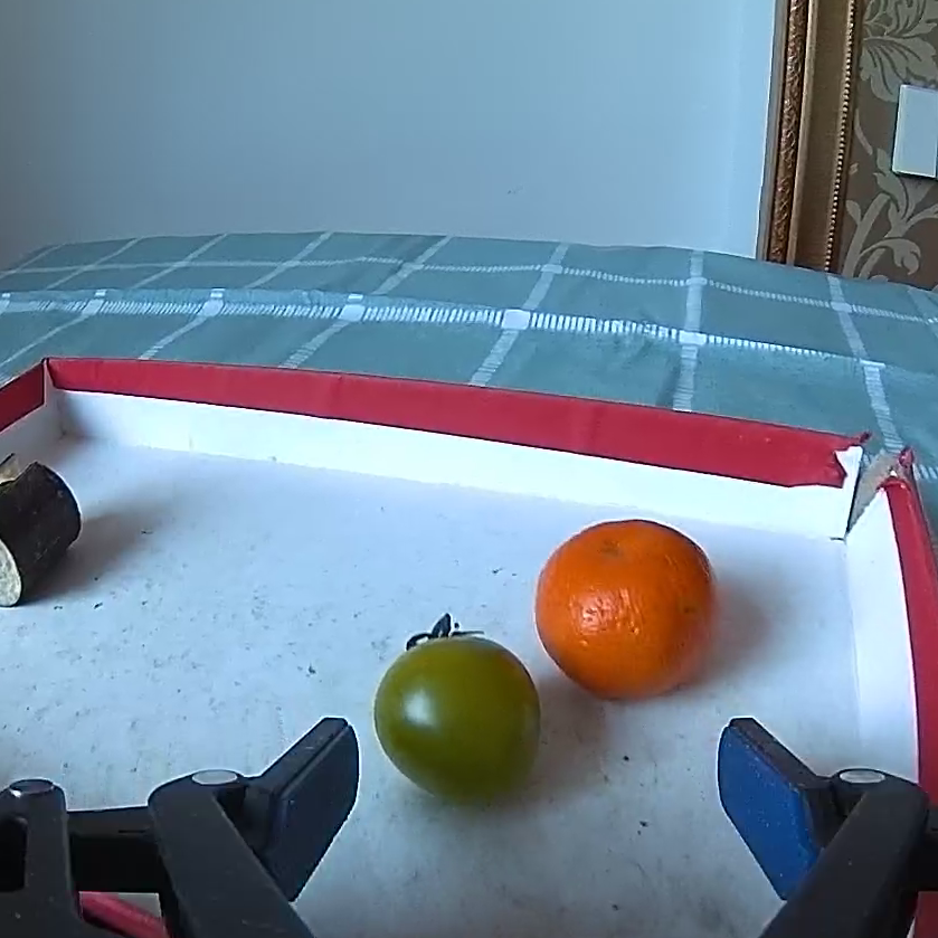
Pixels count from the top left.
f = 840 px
1. Quick one: the green tomato at (456, 716) narrower than 20 mm? (yes/no)
no
2. I need the red tray at (929, 596) at the green tomato at (456, 716). Do I move it left or right in the picture?
left
3. where is the green tomato at (456, 716) relative to the orange mandarin at (624, 607) in camera left/right, up/down, forward/back terms?
left: 35 mm, down: 20 mm and back: 22 mm
